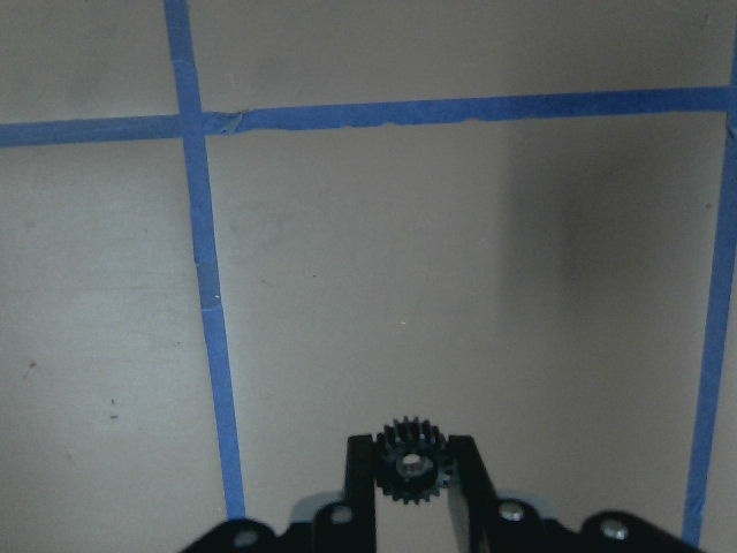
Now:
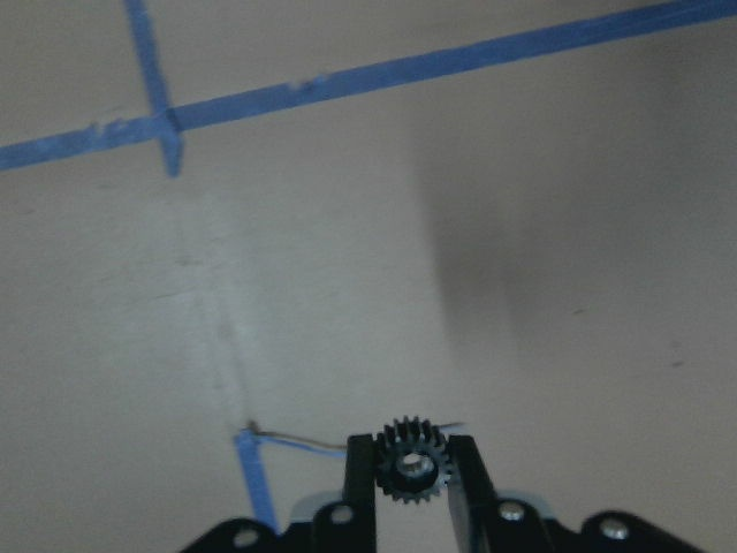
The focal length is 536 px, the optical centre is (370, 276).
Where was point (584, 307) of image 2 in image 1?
[45, 360]
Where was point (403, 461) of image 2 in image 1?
on the gripper
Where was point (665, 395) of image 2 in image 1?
[115, 439]
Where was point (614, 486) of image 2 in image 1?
[80, 504]
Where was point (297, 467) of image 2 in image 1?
out of view
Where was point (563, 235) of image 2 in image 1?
[24, 300]
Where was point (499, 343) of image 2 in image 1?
out of view
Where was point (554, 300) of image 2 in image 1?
[20, 351]
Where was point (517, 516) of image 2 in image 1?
on the gripper
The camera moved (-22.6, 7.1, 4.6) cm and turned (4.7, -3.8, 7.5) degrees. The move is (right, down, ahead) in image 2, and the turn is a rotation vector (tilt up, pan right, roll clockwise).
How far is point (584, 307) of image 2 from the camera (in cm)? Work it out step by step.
Same point in image 1: (45, 360)
Lens distortion: small
Corrected for the turn = (45, 360) rotated by (-4.7, 3.8, -7.5) degrees = (102, 441)
Shift in x = 102 − 584 = -482 px
Pixels from centre = 102 − 370 = -268 px
Depth = (focal length × move right − pixels from centre × move ahead) ÷ shift = (536 × (-22.6) − (-268) × 4.6) ÷ (-482) = (-12113.6 − (-1232.8)) ÷ (-482) = -10880.8 ÷ (-482) = 22.6 cm
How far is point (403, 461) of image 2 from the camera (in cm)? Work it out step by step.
Same point in image 1: it moves with the camera, so can't triangulate
Depth ≈ 14.4 cm
